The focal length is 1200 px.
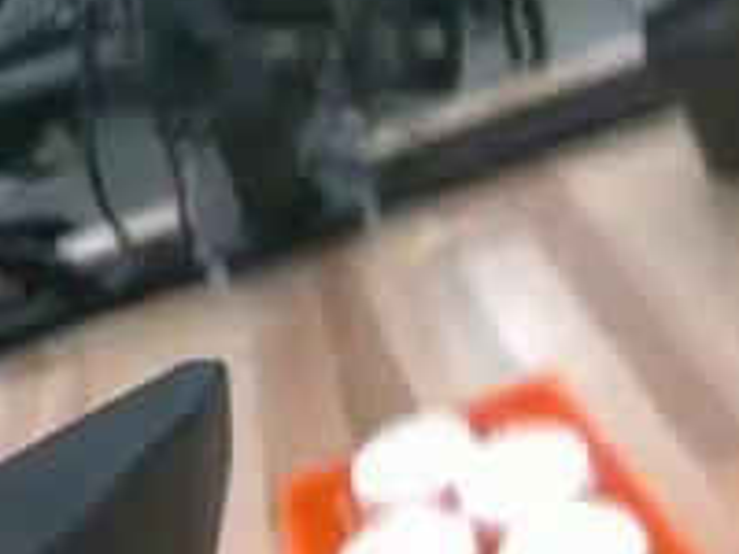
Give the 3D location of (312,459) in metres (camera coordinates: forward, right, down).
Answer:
(0.578, -0.026, 0.085)

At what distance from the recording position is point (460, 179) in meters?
0.815

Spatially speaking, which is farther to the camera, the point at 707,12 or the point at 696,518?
the point at 707,12

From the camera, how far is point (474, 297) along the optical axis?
0.667 metres

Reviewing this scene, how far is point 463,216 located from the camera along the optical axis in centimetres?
77.0

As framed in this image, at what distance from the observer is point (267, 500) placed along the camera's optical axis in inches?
21.98

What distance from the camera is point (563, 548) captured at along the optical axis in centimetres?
35.6

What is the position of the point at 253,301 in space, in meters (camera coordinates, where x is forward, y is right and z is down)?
(0.761, -0.071, 0.014)

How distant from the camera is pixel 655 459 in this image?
0.489 m

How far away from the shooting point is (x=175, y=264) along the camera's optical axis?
813 mm

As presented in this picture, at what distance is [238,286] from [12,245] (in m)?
0.146

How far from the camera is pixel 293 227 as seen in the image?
2.672 feet

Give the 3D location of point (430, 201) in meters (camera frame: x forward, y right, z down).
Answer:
(0.808, 0.042, -0.052)

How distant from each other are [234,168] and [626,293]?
0.977ft

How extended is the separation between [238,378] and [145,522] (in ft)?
1.949

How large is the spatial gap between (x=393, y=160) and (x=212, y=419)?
761mm

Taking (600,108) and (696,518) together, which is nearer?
(696,518)

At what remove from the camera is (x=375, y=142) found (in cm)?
88.8

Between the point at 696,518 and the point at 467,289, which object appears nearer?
the point at 696,518

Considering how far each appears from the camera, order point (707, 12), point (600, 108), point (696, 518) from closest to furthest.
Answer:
1. point (696, 518)
2. point (707, 12)
3. point (600, 108)

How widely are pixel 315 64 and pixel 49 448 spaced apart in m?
0.518

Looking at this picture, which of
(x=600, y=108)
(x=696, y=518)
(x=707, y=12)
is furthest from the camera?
(x=600, y=108)

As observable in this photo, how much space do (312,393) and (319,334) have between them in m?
0.060
